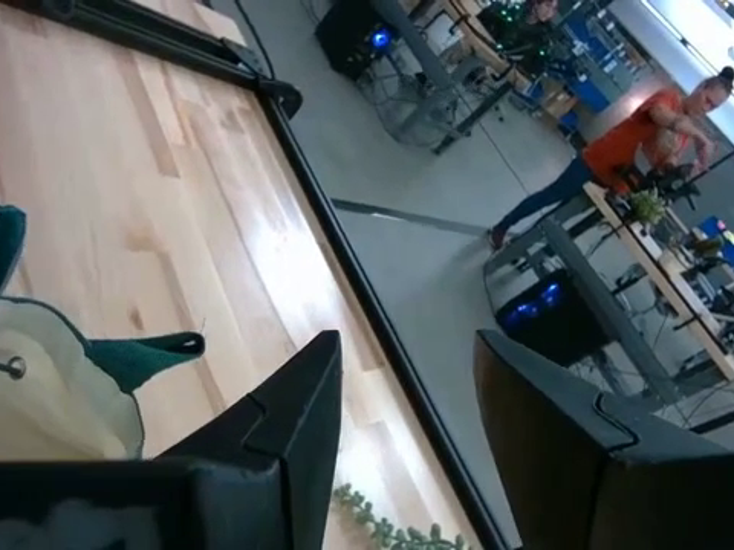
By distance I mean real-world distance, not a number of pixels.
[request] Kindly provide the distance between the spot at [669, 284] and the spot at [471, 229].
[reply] Roughly 1.3 m
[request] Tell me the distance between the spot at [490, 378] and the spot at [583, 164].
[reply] Roughly 3.4 m
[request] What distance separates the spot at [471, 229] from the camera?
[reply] Roughly 3.5 m
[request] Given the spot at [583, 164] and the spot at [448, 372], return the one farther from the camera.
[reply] The spot at [583, 164]
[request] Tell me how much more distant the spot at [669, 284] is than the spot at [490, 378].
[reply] Roughly 2.4 m
